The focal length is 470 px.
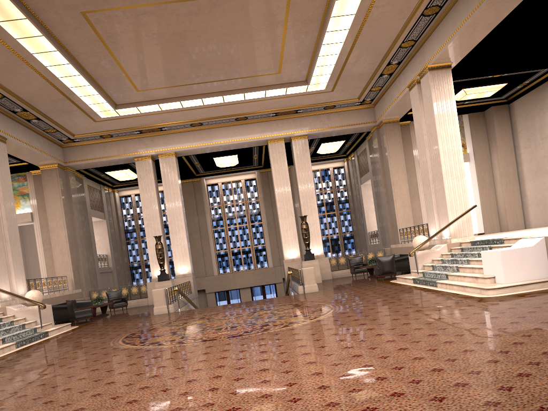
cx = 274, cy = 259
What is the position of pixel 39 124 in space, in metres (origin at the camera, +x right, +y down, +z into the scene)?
(-8.49, -4.88, 17.10)

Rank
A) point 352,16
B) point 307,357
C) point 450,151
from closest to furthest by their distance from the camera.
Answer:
point 307,357 < point 352,16 < point 450,151

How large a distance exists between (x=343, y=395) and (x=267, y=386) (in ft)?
3.14

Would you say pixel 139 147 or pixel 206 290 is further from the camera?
pixel 206 290

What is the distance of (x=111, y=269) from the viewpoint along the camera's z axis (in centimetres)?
2481

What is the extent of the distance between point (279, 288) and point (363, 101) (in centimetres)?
1146

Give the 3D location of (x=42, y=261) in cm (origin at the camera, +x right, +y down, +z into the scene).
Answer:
(-989, 10, 2014)

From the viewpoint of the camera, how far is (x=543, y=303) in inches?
294

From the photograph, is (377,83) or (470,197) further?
(470,197)

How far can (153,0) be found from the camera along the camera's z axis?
419 inches

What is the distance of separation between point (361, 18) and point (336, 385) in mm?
11270

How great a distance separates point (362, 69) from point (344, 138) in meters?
6.63

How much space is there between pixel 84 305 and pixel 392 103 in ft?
46.4

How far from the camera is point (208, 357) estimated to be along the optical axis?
693 cm

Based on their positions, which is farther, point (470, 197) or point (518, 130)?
point (470, 197)

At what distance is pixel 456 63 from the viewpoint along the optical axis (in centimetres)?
1431

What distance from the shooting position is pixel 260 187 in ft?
89.3

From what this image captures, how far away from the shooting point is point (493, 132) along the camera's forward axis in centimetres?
2032

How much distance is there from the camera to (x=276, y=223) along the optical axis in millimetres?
27186

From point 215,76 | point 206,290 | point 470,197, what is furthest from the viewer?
point 206,290

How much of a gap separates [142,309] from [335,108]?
1161 cm

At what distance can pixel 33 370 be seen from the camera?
313 inches

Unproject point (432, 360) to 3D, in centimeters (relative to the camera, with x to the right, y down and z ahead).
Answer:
(169, 108, 503)
